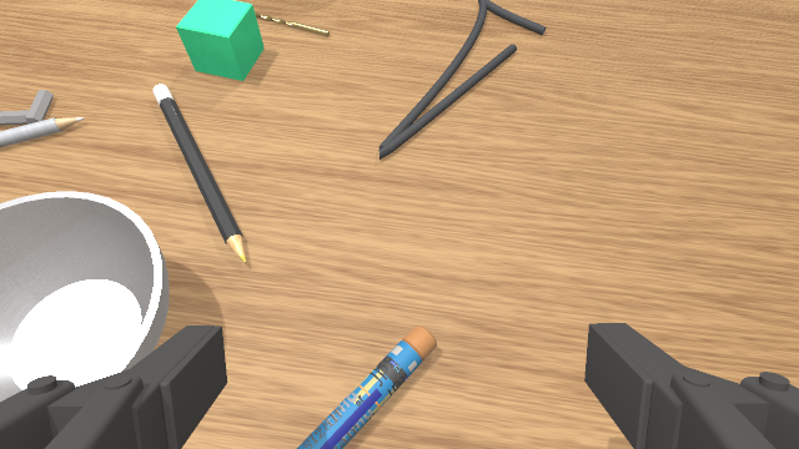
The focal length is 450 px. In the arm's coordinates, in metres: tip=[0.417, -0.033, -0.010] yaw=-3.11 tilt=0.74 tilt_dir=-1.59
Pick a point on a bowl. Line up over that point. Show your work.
Bowl: at (76, 289)
Going straight down, the gripper lands at: (397, 398)
Error right in the image ≈ -0.142 m
Error up in the image ≈ 0.044 m
Image right, in the arm's axes = (cos(yaw), sin(yaw)) = (cos(-3.11), sin(-3.11)) = (-1.000, -0.032)
Image up, in the arm's axes = (-sin(yaw), cos(yaw)) = (0.032, -1.000)
Move = error right × image right + error up × image up = -0.142 × (-1.000, -0.032) + 0.044 × (0.032, -1.000) = (0.143, -0.039) m
Target = tip + move = (0.417, -0.033) + (0.143, -0.039) = (0.560, -0.072) m
Length of the move = √(0.143² + (-0.039)²) = 0.148 m
Lined up to begin with (within 0.02 m)? 0.148 ≥ 0.02, so no
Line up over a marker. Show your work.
Marker: at (372, 392)
Going straight down, the gripper lands at: (397, 398)
Error right in the image ≈ -0.010 m
Error up in the image ≈ 0.000 m
Image right, in the arm's axes = (cos(yaw), sin(yaw)) = (cos(-3.11), sin(-3.11)) = (-1.000, -0.032)
Image up, in the arm's axes = (-sin(yaw), cos(yaw)) = (0.032, -1.000)
Move = error right × image right + error up × image up = -0.010 × (-1.000, -0.032) + 0.000 × (0.032, -1.000) = (0.010, 0.000) m
Target = tip + move = (0.417, -0.033) + (0.010, 0.000) = (0.427, -0.033) m
Length of the move = √(0.010² + 0.000²) = 0.010 m
Lined up to begin with (within 0.02 m)? 0.010 < 0.02, so yes
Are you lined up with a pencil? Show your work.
Pencil: at (200, 171)
Going straight down, the gripper lands at: (397, 398)
Error right in the image ≈ -0.101 m
Error up in the image ≈ 0.108 m
Image right, in the arm's axes = (cos(yaw), sin(yaw)) = (cos(-3.11), sin(-3.11)) = (-1.000, -0.032)
Image up, in the arm's axes = (-sin(yaw), cos(yaw)) = (0.032, -1.000)
Move = error right × image right + error up × image up = -0.101 × (-1.000, -0.032) + 0.108 × (0.032, -1.000) = (0.104, -0.105) m
Target = tip + move = (0.417, -0.033) + (0.104, -0.105) = (0.521, -0.138) m
Length of the move = √(0.104² + (-0.105)²) = 0.148 m
Lined up (within 0.02 m)? 0.148 ≥ 0.02, so no
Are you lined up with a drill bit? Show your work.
Drill bit: at (295, 25)
Going straight down, the gripper lands at: (397, 398)
Error right in the image ≈ -0.068 m
Error up in the image ≈ 0.235 m
Image right, in the arm's axes = (cos(yaw), sin(yaw)) = (cos(-3.11), sin(-3.11)) = (-1.000, -0.032)
Image up, in the arm's axes = (-sin(yaw), cos(yaw)) = (0.032, -1.000)
Move = error right × image right + error up × image up = -0.068 × (-1.000, -0.032) + 0.235 × (0.032, -1.000) = (0.076, -0.233) m
Target = tip + move = (0.417, -0.033) + (0.076, -0.233) = (0.493, -0.266) m
Length of the move = √(0.076² + (-0.233)²) = 0.245 m
Lined up (within 0.02 m)? 0.245 ≥ 0.02, so no
